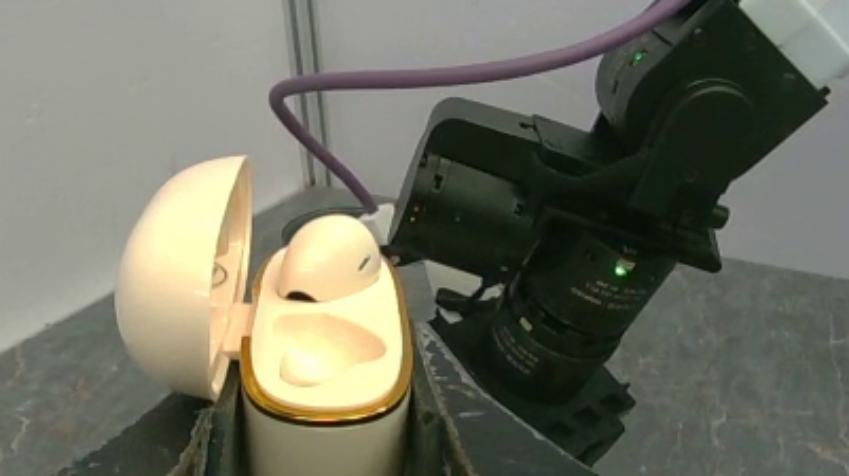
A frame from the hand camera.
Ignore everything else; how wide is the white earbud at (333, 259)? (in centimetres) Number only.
1.4

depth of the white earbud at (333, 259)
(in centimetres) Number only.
12.1

